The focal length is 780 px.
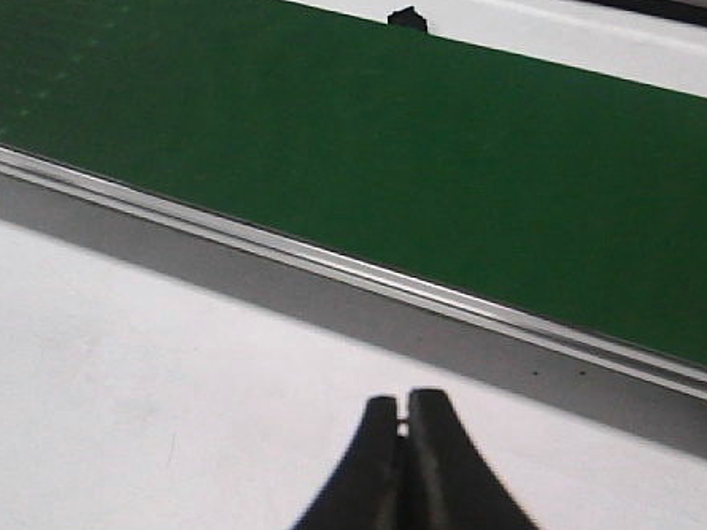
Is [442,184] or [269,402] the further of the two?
[269,402]

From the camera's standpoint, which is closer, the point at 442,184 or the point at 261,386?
the point at 442,184

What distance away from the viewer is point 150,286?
0.42 meters

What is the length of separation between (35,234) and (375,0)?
27.5 centimetres

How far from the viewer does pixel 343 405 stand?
1.215 feet

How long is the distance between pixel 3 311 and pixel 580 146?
0.990 ft

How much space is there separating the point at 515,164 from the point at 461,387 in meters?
0.11

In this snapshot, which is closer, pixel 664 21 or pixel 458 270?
pixel 458 270

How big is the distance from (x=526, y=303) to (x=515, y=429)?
2.92 inches

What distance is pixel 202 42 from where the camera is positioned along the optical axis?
1.401 ft

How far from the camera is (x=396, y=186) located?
0.35 metres

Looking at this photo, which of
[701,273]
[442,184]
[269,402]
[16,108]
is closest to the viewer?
[701,273]

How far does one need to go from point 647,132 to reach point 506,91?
0.07m

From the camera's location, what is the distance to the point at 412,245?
33.3cm

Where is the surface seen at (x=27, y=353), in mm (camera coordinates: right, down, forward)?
(-161, 43, 404)

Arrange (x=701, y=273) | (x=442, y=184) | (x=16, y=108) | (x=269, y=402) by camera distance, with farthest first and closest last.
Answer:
1. (x=16, y=108)
2. (x=269, y=402)
3. (x=442, y=184)
4. (x=701, y=273)

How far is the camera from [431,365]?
1.241 ft

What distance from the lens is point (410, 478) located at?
0.09 metres

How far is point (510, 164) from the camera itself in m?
0.35

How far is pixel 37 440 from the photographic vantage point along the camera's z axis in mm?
375

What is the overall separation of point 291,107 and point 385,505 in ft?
1.07

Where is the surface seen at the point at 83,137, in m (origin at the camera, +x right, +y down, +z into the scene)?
(-0.132, -0.063, 0.393)

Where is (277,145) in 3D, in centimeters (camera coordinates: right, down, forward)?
(-3.6, -5.7, 37.5)
